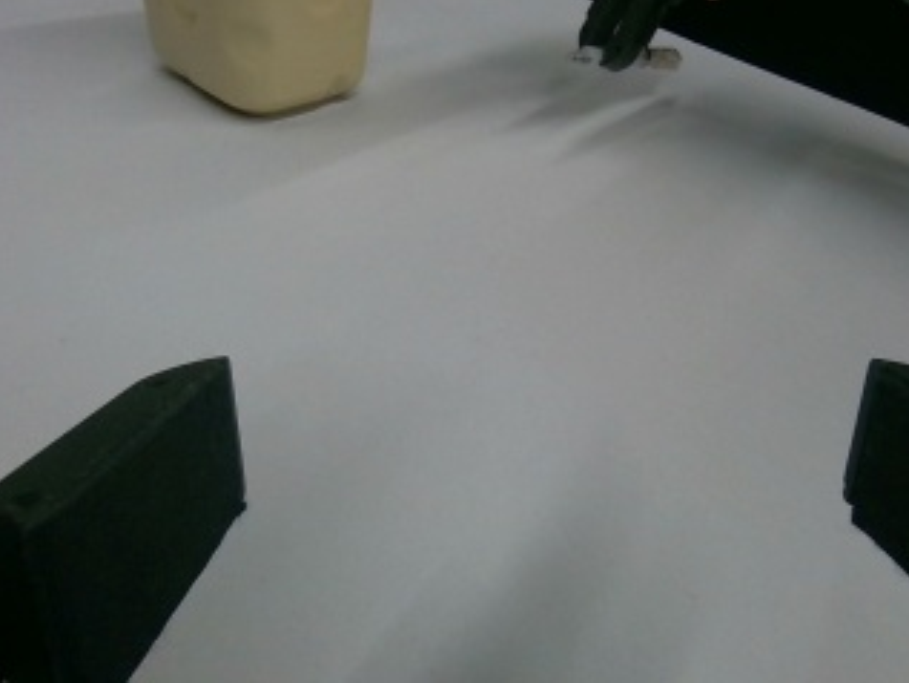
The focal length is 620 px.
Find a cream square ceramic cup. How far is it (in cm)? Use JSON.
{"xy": [265, 47], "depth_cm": 26.0}
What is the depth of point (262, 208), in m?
0.24
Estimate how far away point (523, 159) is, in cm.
31.7
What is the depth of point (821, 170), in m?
0.40
